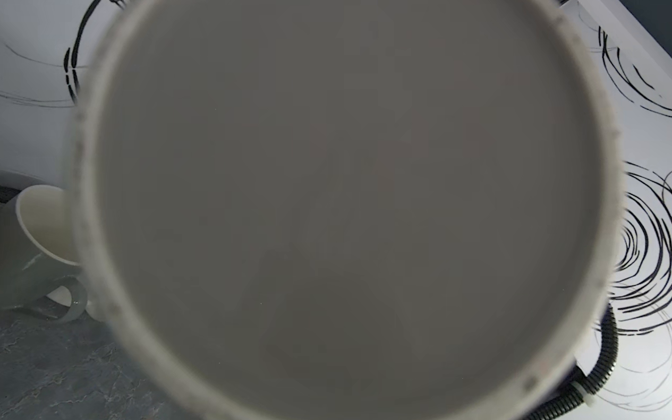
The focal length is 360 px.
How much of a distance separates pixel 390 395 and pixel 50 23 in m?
0.448

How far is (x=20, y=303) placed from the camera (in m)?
0.357

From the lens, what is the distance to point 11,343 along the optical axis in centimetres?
36.7

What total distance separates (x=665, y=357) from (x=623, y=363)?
71 millimetres

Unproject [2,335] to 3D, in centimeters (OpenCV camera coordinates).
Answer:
(-30.4, 10.9, 36.4)

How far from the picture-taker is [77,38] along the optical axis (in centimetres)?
38.4

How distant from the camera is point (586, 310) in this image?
5.8 centimetres

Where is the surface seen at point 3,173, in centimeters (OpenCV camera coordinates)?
(-38.5, -4.0, 46.2)

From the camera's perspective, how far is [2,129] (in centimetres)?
42.2

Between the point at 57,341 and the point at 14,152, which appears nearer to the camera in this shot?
the point at 57,341

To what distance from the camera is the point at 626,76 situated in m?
0.669

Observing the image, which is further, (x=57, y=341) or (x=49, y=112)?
(x=49, y=112)

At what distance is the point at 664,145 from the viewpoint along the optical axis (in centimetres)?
62.7

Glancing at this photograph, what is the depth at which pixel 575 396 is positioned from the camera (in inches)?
8.85

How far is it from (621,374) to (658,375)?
61 mm

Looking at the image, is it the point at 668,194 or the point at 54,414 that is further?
the point at 668,194

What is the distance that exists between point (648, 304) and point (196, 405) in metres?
0.814

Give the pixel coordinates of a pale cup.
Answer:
(44,226)
